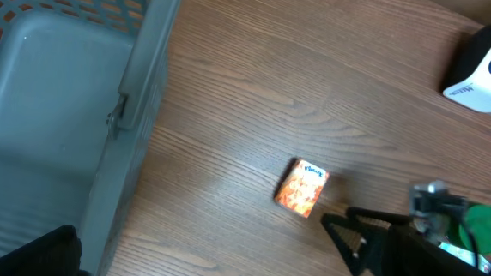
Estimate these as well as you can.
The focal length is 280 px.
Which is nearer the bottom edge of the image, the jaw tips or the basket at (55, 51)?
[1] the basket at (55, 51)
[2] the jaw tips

2

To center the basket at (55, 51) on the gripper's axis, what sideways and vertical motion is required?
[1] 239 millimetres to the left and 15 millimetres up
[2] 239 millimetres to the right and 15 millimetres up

1

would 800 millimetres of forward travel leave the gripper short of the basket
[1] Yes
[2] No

2

